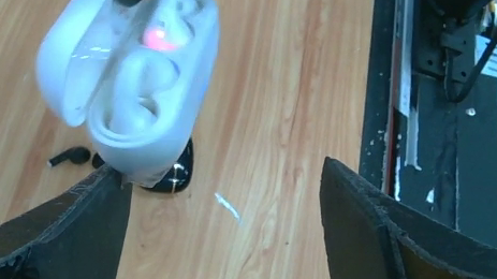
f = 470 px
Does the end effector need a leftward or rightward shift to align with the white charging case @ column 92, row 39?
left
Tell me the along-axis distance from the gripper's tips to the white charging case. A rough figure will do.
1 cm
